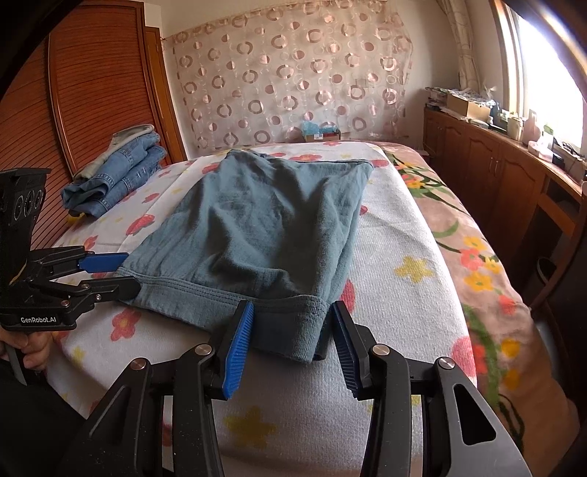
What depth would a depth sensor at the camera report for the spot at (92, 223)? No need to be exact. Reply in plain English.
About 13 inches from the camera.

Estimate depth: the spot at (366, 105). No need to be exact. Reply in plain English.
Somewhere near 70 inches.

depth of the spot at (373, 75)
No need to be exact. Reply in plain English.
Approximately 62 inches.

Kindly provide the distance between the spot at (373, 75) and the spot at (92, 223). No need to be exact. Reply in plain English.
Somewhere around 92 inches.

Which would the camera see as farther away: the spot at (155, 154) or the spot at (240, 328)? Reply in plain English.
The spot at (155, 154) is deeper.

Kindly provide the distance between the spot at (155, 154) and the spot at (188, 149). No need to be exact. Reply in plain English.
87 inches

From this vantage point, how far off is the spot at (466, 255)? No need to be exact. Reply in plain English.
Roughly 17 inches.

